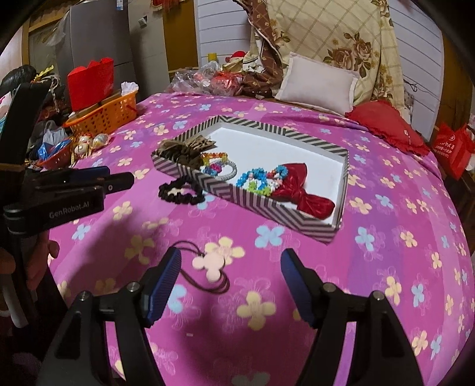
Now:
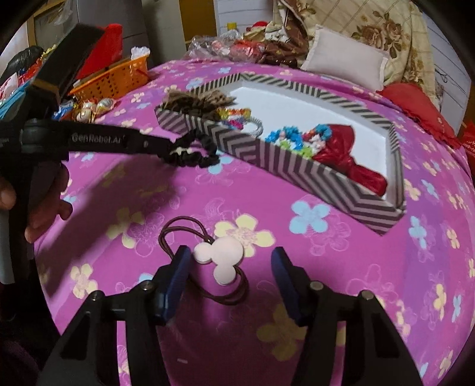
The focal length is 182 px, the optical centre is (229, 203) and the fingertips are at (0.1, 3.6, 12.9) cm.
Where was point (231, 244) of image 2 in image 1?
[216, 257]
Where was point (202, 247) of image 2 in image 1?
[197, 259]
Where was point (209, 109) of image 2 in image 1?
[194, 155]
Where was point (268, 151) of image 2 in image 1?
[238, 193]
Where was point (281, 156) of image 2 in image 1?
[247, 196]
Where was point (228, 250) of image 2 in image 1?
[214, 260]
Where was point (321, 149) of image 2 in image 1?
[279, 186]
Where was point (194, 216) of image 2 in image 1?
[190, 240]
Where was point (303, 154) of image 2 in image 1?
[263, 193]
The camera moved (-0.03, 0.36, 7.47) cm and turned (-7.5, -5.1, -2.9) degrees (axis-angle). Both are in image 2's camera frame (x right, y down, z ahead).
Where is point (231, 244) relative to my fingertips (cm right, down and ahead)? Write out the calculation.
In image 1: (216, 257)
Lens distortion: too large to triangulate
Depth by eye ≈ 12.8 cm
Right of the camera = (x − centre x) × depth / focal length = (231 − 229) × 12.8 / 182 = 0.1 cm
Down from the camera = (y − centre y) × depth / focal length = (244 − 203) × 12.8 / 182 = 2.9 cm
Offset = (right, down, depth) − fingertips = (0.1, 2.9, 12.8) − (0.1, 3.6, 12.9) = (0.0, -0.7, -0.1) cm
Between the fingers? yes
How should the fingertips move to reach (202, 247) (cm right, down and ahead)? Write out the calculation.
In image 1: (197, 259)
Lens distortion: too large to triangulate
Depth by eye ≈ 12.8 cm
Right of the camera = (x − centre x) × depth / focal length = (202 − 229) × 12.8 / 182 = -1.9 cm
Down from the camera = (y − centre y) × depth / focal length = (247 − 203) × 12.8 / 182 = 3.1 cm
Offset = (right, down, depth) − fingertips = (-1.9, 3.1, 12.8) − (0.1, 3.6, 12.9) = (-2.0, -0.5, -0.1) cm
Between the fingers? maybe
